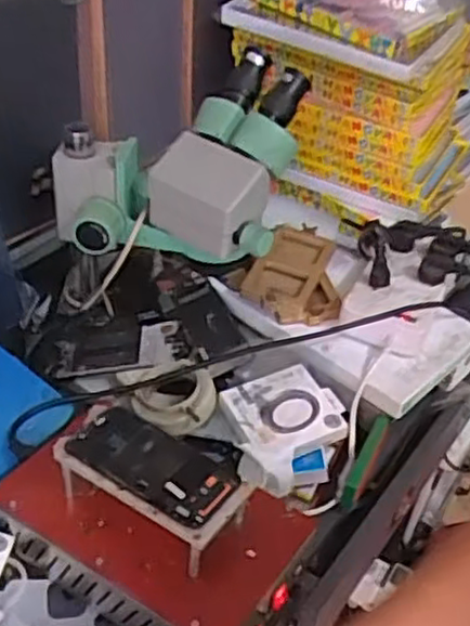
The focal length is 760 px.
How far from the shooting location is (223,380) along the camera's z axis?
34.56 inches

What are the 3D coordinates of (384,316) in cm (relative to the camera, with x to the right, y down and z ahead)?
(17.0, 0.5, 86.2)

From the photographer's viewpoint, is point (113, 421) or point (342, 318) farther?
point (342, 318)

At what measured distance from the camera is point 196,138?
2.771 feet

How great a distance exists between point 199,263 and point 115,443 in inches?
11.45

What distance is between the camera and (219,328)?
0.92m

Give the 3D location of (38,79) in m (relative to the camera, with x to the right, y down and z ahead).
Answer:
(-0.264, -0.312, 1.068)

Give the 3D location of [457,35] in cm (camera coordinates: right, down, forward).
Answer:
(29.3, -36.2, 103.1)

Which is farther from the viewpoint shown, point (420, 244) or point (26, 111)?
point (26, 111)

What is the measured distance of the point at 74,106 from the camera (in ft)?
3.81

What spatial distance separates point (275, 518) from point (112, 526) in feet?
0.48

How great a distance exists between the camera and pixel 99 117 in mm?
1216

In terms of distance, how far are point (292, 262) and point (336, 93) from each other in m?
0.24

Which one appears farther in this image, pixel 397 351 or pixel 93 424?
pixel 397 351

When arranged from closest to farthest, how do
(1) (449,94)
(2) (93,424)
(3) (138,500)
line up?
(3) (138,500) → (2) (93,424) → (1) (449,94)

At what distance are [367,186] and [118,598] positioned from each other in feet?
2.14

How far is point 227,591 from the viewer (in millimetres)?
624

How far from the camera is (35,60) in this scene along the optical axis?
1.01 metres

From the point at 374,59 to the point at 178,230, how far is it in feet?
1.11

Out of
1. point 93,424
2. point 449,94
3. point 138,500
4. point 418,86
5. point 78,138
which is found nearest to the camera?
point 138,500

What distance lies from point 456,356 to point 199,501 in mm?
420

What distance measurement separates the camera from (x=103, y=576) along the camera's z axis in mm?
633

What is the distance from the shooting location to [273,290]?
0.91 metres
